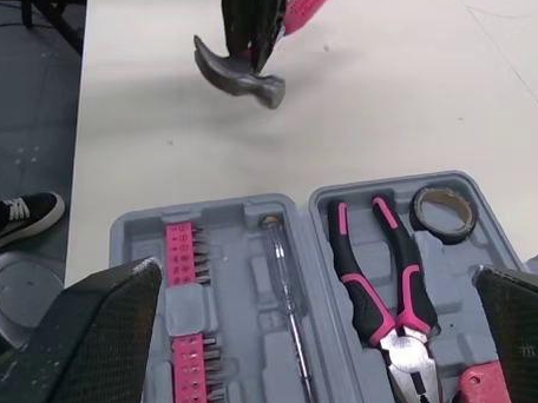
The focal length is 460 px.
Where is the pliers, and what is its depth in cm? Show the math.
Pixel: (401, 337)
Edge pixels: (354, 328), (432, 306)
Span in the image = √((432 - 354)² + (328 - 306)²) = 81 px
Actual span ≈ 4.8 cm
Distance = focal length · actual span / span in the image = 460 · 4.8 / 81 = 27.3 cm
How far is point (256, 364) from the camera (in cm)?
25.0
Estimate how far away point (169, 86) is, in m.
0.39
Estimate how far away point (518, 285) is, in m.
0.08
